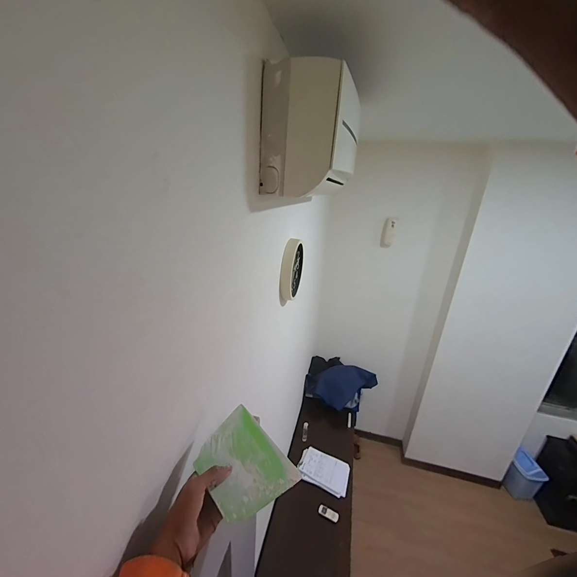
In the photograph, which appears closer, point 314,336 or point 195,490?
point 195,490

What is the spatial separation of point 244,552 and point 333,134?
1.534 meters

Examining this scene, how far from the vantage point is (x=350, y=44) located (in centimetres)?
147.6

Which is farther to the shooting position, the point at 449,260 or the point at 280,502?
the point at 449,260

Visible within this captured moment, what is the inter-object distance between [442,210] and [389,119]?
2.460 feet

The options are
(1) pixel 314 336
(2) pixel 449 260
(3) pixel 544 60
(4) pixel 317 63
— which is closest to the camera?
(3) pixel 544 60

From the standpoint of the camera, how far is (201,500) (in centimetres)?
41.9

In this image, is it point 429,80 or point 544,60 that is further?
point 429,80

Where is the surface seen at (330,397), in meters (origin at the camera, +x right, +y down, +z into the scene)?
(0.359, 0.931, 2.329)

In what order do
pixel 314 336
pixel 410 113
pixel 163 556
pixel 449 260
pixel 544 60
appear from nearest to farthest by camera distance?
pixel 544 60
pixel 163 556
pixel 410 113
pixel 449 260
pixel 314 336

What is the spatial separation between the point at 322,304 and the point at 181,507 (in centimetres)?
241.0

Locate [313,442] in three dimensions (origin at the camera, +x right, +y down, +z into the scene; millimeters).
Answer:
(196, 1208, 2137)

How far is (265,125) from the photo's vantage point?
61.9 cm

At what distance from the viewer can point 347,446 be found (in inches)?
83.34

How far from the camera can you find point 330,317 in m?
2.820

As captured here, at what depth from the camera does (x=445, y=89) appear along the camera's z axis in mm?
1561

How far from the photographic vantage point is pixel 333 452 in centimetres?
210.2

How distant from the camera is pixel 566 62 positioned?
208 mm

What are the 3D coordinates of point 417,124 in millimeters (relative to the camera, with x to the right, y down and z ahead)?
(852, -1083, 1802)

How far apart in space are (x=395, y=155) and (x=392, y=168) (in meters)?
0.093

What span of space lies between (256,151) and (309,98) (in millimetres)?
158

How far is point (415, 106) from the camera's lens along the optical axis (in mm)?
1718

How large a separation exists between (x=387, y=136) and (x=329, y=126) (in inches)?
64.45
